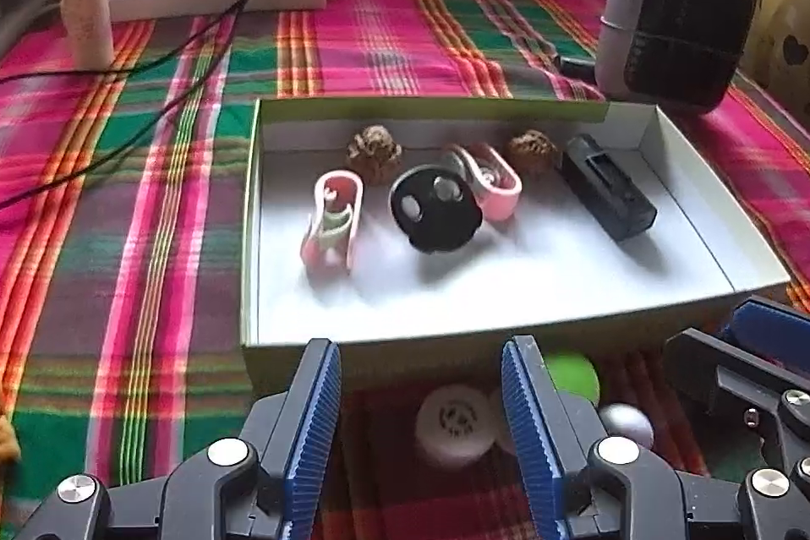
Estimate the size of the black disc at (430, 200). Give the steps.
True size ~ 4.2 cm
Edge pixels: (414, 167), (455, 250)
Size in the image = sqrt((455 - 414)**2 + (250 - 167)**2) = 93 px
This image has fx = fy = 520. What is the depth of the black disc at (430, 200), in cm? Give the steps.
Distance from the camera = focal length * true size / size in the image = 520 * 4.2 / 93 = 23.5 cm
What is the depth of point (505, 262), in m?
0.237
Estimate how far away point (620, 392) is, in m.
0.194
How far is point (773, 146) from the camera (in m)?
0.374
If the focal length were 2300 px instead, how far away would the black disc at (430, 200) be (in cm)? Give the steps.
Distance from the camera = focal length * true size / size in the image = 2300 * 4.2 / 93 = 103.9 cm
